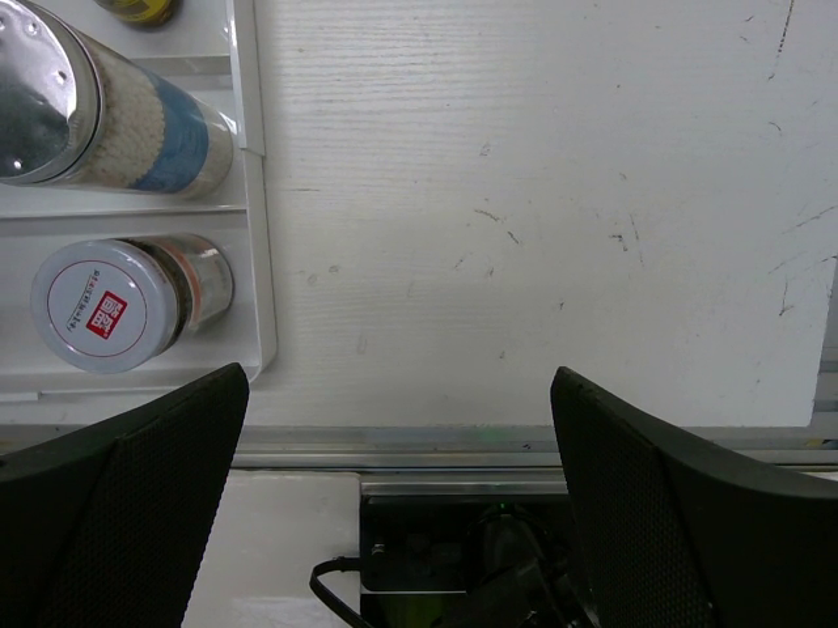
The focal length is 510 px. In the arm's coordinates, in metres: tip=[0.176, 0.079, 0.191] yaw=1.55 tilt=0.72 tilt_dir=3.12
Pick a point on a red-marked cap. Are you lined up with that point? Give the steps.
Red-marked cap: at (105, 308)
Going straight down, the gripper lands at: (409, 299)
Offset right in the image ≈ -0.135 m
Offset up in the image ≈ 0.008 m
Image right, in the arm's axes = (cos(yaw), sin(yaw)) = (cos(1.55), sin(1.55)) = (0.021, 1.000)
Image up, in the arm's axes = (-sin(yaw), cos(yaw)) = (-1.000, 0.021)
Move = offset right * image right + offset up * image up = -0.135 * (0.021, 1.000) + 0.008 * (-1.000, 0.021) = (-0.011, -0.135) m
New position = tip + move = (0.176, 0.079) + (-0.011, -0.135) = (0.165, -0.056) m
Distance to move = sqrt((-0.011)^2 + (-0.135)^2) = 0.135 m
Lined up (within 0.02 m)? 0.135 >= 0.02, so no
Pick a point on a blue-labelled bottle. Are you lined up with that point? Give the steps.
Blue-labelled bottle: at (125, 118)
Going straight down, the gripper lands at: (409, 299)
Offset right in the image ≈ -0.104 m
Offset up in the image ≈ 0.084 m
Image right, in the arm's axes = (cos(yaw), sin(yaw)) = (cos(1.55), sin(1.55)) = (0.021, 1.000)
Image up, in the arm's axes = (-sin(yaw), cos(yaw)) = (-1.000, 0.021)
Move = offset right * image right + offset up * image up = -0.104 * (0.021, 1.000) + 0.084 * (-1.000, 0.021) = (-0.086, -0.102) m
New position = tip + move = (0.176, 0.079) + (-0.086, -0.102) = (0.090, -0.023) m
Distance to move = sqrt((-0.086)^2 + (-0.102)^2) = 0.133 m
Lined up (within 0.02 m)? 0.133 >= 0.02, so no
